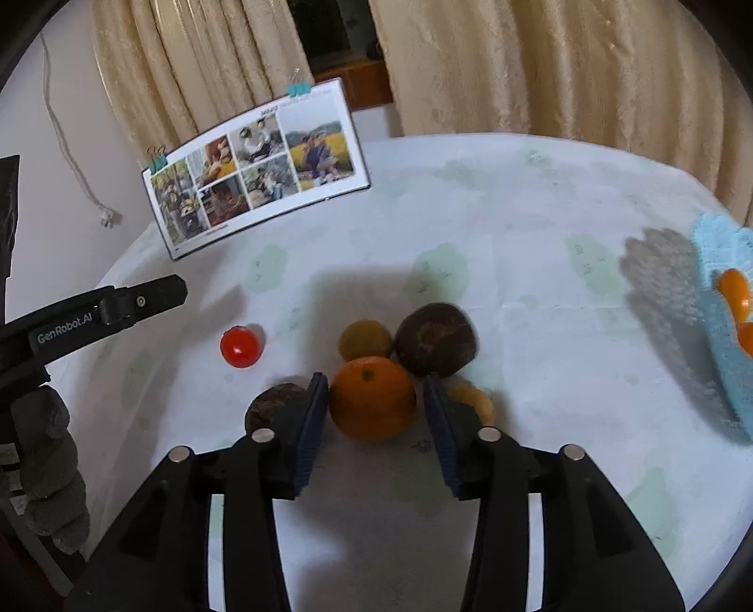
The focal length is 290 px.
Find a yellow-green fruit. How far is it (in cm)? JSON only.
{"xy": [365, 339], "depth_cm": 14.8}
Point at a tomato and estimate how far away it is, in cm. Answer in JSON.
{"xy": [241, 347], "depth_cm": 16.6}
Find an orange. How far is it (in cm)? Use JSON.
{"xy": [372, 398], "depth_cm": 11.0}
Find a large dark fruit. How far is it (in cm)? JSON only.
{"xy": [436, 339], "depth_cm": 13.5}
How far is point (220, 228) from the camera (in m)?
0.33
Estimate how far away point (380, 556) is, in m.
0.09
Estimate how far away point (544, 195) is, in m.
0.24
